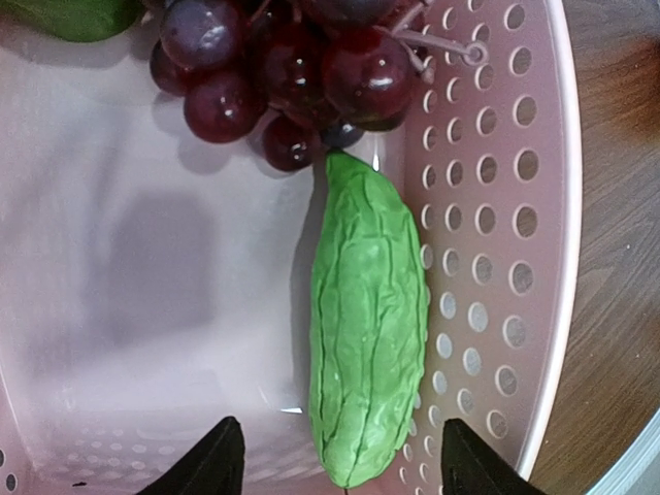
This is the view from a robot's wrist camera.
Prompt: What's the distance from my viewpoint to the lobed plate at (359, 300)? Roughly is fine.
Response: Not visible.

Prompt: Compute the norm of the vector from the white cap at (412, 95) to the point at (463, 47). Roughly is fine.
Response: Not in view.

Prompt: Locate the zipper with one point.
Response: No zipper visible.

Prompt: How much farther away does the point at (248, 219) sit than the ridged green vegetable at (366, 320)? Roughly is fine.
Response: 1 in.

